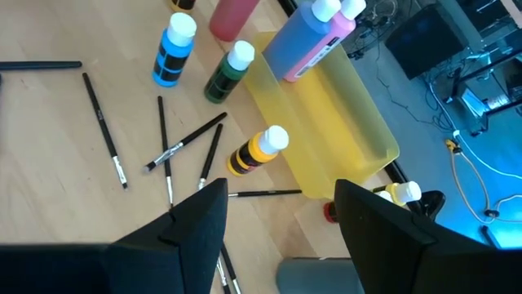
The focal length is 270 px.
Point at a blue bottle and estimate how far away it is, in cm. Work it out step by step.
Pixel: (176, 44)
Endpoints: (159, 45), (189, 54)
Span in the image = √((189 − 159)² + (54 − 45)²) = 31 px
True span ≈ 3.3 cm
Depth = focal length × true span ÷ span in the image = 270 × 3.3 ÷ 31 = 28.7 cm
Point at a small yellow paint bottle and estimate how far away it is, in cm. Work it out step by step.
Pixel: (258, 151)
Endpoints: (251, 139), (265, 163)
Span in the image = √((265 − 251)² + (163 − 139)²) = 28 px
True span ≈ 3.1 cm
Depth = focal length × true span ÷ span in the image = 270 × 3.1 ÷ 28 = 29.9 cm
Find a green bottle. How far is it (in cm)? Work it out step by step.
Pixel: (236, 60)
Endpoints: (218, 64), (240, 79)
Span in the image = √((240 − 218)² + (79 − 64)²) = 27 px
True span ≈ 3.1 cm
Depth = focal length × true span ÷ span in the image = 270 × 3.1 ÷ 27 = 31.0 cm
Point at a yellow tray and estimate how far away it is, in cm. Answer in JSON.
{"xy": [343, 147], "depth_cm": 47.6}
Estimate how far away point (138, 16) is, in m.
0.36
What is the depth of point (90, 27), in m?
0.32
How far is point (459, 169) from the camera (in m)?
2.41
